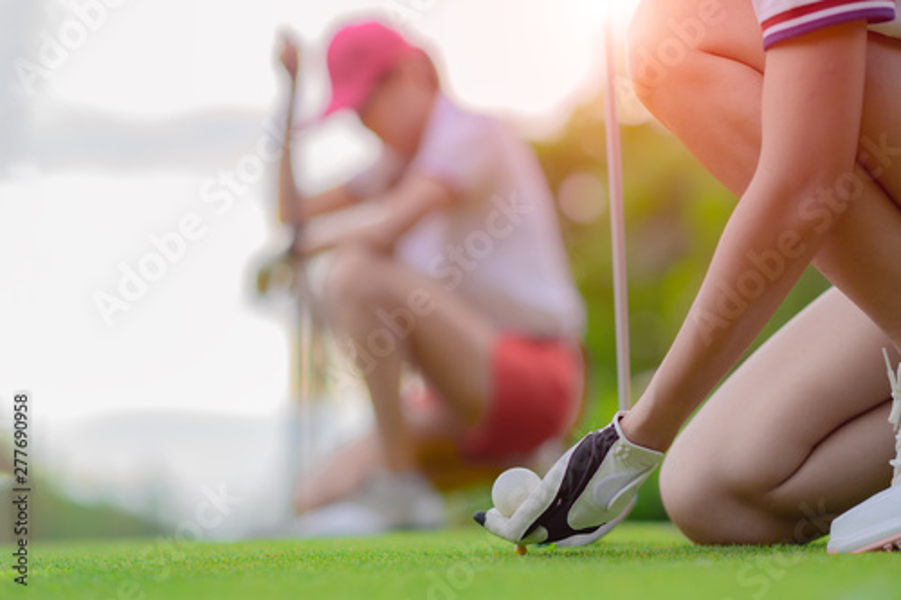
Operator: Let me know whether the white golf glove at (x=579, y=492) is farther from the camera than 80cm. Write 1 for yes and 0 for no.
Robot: 1
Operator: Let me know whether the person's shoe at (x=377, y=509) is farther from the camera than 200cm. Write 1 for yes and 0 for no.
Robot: 1
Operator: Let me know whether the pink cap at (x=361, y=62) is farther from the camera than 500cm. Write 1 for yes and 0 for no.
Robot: 0
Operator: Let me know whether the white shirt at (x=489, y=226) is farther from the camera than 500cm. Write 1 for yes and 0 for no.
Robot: 0
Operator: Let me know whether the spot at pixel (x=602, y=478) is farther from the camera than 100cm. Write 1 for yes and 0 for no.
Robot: 1
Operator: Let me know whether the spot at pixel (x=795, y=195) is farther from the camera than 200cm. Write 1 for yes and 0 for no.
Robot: 0
